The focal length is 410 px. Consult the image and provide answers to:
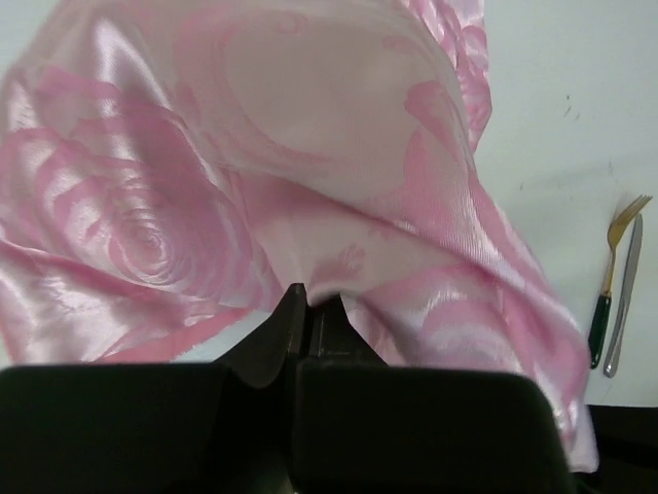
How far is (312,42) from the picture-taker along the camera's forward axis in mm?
264

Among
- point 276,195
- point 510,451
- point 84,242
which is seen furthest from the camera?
point 276,195

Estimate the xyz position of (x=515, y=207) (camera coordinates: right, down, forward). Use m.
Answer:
(0.164, -0.038, 0.353)

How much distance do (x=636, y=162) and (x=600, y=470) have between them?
0.354 meters

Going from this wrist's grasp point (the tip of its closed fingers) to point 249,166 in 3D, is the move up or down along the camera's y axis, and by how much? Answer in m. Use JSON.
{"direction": "up", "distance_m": 0.070}

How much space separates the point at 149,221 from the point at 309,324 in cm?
16.5

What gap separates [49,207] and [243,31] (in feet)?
0.503

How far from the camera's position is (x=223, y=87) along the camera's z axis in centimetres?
25.0

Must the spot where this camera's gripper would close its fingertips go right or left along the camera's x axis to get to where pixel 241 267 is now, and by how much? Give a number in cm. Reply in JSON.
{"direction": "left", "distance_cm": 4.9}

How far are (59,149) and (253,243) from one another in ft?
0.386

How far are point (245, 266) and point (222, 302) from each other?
0.027 meters

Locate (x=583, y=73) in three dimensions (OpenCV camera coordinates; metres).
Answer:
(0.226, -0.157, 0.355)

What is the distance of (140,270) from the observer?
0.764 ft

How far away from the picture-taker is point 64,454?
0.030 meters

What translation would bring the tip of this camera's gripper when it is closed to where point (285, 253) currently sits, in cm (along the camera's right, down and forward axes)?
(-2.2, -1.5, 10.7)

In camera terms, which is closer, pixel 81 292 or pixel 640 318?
pixel 81 292

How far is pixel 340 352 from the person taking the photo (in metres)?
0.086

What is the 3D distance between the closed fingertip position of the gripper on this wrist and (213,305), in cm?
12.9

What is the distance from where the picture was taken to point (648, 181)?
1.398ft

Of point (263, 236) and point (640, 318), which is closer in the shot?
point (263, 236)

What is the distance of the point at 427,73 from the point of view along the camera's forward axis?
0.952ft

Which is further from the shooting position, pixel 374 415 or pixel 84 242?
pixel 84 242

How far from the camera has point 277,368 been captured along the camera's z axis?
7.6 cm

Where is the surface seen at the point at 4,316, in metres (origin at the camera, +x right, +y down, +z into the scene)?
(-0.177, 0.036, 0.218)

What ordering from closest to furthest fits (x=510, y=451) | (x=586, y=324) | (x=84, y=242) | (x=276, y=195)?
(x=510, y=451) < (x=84, y=242) < (x=276, y=195) < (x=586, y=324)

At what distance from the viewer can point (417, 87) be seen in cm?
28.9

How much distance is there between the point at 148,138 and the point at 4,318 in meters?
0.126
